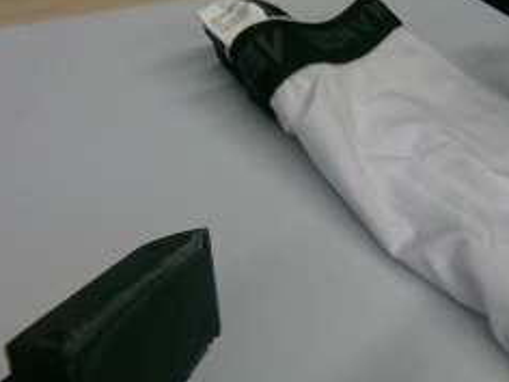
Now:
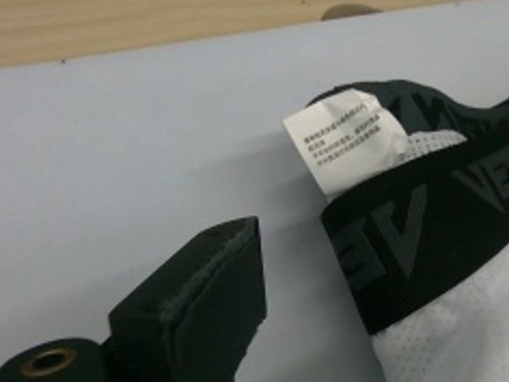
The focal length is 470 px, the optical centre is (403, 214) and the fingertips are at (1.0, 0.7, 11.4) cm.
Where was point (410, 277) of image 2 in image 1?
[280, 63]
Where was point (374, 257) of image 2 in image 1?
[260, 58]
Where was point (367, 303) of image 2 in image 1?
[261, 81]
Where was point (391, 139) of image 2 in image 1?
[257, 15]
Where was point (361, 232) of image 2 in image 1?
[251, 48]
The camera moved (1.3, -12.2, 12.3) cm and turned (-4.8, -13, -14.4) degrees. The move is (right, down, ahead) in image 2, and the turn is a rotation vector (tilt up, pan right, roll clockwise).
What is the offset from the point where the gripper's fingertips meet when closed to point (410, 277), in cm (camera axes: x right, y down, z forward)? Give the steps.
In image 1: (280, 63)
Lens distortion: small
Without the rotation = (280, 63) rotated by (4.8, 13, 14.4) degrees = (432, 10)
Disparity in y = 10 - 277 = -267 px
Pixels from centre = 10 - 214 = -204 px
Depth = (focal length * move down - pixels from centre * move ahead) / disparity = (470 * (-12.2) - (-204) * 12.3) / (-267) = (-5734 - (-2509.2)) / (-267) = -3224.8 / (-267) = 12.1 cm
Right of the camera = (x - centre x) * depth / focal length = (410 - 403) * 12.1 / 470 = 0.2 cm
Down from the camera = (y - centre y) * depth / focal length = (277 - 214) * 12.1 / 470 = 1.6 cm
Offset = (right, down, depth) - fingertips = (0.2, 1.6, 12.1) - (1.0, 0.7, 11.4) = (-0.8, 0.9, 0.7) cm
Is that point where the fingertips would close? maybe
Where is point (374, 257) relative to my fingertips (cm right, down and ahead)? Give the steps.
In image 1: (260, 58)
Lens distortion: small
Without the rotation = (260, 58) rotated by (4.8, 13, 14.4) degrees = (414, 1)
Disparity in y = 1 - 257 = -256 px
Pixels from centre = 1 - 214 = -213 px
Depth = (focal length * move down - pixels from centre * move ahead) / disparity = (470 * (-12.2) - (-213) * 12.3) / (-256) = (-5734 - (-2619.9)) / (-256) = -3114.1 / (-256) = 12.2 cm
Right of the camera = (x - centre x) * depth / focal length = (374 - 403) * 12.2 / 470 = -0.8 cm
Down from the camera = (y - centre y) * depth / focal length = (257 - 214) * 12.2 / 470 = 1.1 cm
Offset = (right, down, depth) - fingertips = (-0.8, 1.1, 12.2) - (1.0, 0.7, 11.4) = (-1.8, 0.4, 0.8) cm
Is that point where the fingertips would close? maybe
